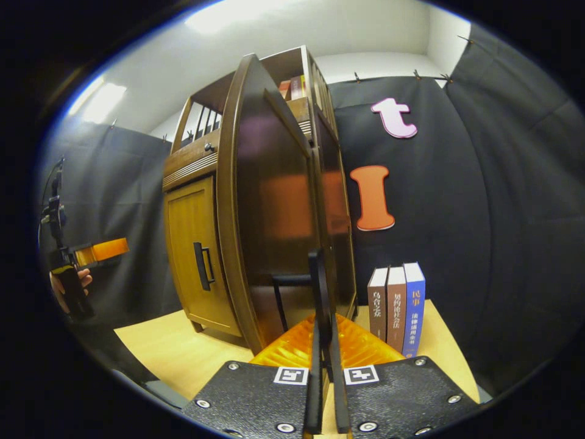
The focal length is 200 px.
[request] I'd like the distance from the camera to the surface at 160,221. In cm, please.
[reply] Roughly 110.8 cm
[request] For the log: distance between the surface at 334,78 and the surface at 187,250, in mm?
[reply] Roughly 1205 mm
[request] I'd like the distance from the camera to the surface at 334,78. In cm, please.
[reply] Roughly 83.4 cm
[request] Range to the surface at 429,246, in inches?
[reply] Roughly 25.5 in
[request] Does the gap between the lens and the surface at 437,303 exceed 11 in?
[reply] Yes
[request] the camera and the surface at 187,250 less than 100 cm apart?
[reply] Yes
